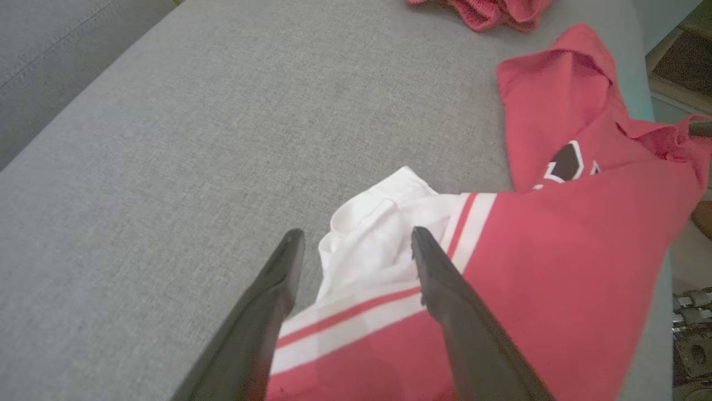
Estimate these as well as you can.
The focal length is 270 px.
[INFO] which farther the spot at pixel (242, 49) or the spot at pixel (279, 153): The spot at pixel (242, 49).
[INFO] closer to camera (the spot at pixel (267, 93) vs the spot at pixel (84, 291)): The spot at pixel (84, 291).
[INFO] the spot at pixel (295, 241) z-depth: 3.7 inches.
[INFO] the spot at pixel (267, 93) distance from the spot at pixel (295, 241): 5.2 inches.
[INFO] the spot at pixel (379, 18) distance from the spot at pixel (84, 291): 10.7 inches.
[INFO] camera range to the spot at pixel (537, 268): 4.8 inches.
[INFO] the spot at pixel (379, 18) distance from viewpoint: 8.9 inches.
